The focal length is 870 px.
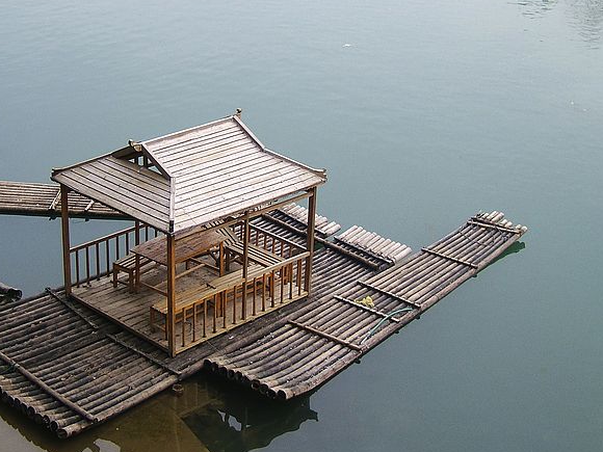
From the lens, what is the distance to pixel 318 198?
19388 mm

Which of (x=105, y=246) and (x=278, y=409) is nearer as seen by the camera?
(x=278, y=409)

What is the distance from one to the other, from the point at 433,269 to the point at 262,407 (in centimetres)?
495

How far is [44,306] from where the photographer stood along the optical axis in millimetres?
14106

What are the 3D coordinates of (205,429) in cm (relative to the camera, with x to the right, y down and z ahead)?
(-137, 290, 1230)

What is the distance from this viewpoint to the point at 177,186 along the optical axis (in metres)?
12.8

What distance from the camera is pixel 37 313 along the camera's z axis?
45.5ft

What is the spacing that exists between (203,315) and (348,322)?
95.7 inches

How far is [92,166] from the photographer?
1361 cm

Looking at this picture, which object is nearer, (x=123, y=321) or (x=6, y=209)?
(x=123, y=321)

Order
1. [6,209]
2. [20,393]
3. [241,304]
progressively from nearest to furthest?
[20,393] → [241,304] → [6,209]

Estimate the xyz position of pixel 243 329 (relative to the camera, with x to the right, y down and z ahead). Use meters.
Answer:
(-0.93, 1.67, 13.93)

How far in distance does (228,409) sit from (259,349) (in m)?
1.14

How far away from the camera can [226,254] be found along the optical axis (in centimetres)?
1471

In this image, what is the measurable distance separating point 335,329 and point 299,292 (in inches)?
45.7

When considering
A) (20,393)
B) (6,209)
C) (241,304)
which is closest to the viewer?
(20,393)

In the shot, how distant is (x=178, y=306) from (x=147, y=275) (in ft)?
6.02

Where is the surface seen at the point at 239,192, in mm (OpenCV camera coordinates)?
(-938, -502, 13148)

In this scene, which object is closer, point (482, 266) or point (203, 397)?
point (203, 397)

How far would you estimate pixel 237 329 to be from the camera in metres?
13.9

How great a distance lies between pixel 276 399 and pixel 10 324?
4.38 m

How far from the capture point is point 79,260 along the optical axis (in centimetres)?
1652

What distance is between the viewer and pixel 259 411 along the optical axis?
12758 millimetres
